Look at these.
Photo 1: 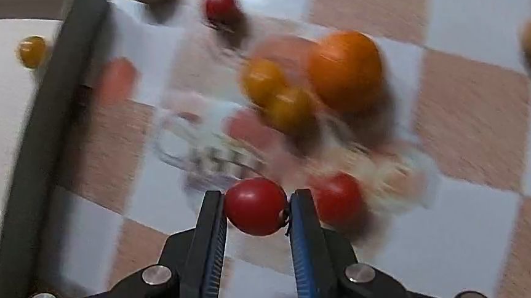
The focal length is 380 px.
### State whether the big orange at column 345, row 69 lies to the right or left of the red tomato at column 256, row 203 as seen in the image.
Right

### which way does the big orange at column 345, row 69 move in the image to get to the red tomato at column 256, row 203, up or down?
Down

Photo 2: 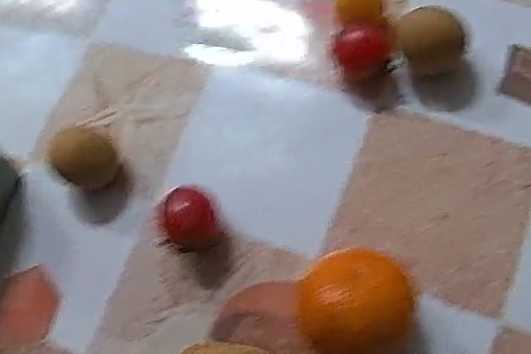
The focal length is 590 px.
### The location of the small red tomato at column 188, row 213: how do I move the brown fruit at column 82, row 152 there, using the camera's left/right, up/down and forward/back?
Right 41mm, down 24mm and back 17mm

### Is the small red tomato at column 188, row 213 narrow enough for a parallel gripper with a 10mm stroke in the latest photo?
No

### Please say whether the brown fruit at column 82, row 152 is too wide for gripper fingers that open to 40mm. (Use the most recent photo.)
No

